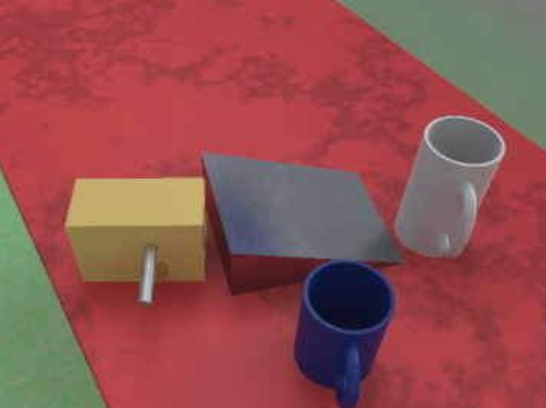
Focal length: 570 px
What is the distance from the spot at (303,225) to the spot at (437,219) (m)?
0.119 m
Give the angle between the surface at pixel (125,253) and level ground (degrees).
90°
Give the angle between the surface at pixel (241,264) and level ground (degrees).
90°
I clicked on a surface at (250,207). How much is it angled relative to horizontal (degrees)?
19°
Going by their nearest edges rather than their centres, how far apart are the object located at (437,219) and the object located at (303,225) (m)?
0.005 m
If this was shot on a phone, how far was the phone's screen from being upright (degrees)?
45°
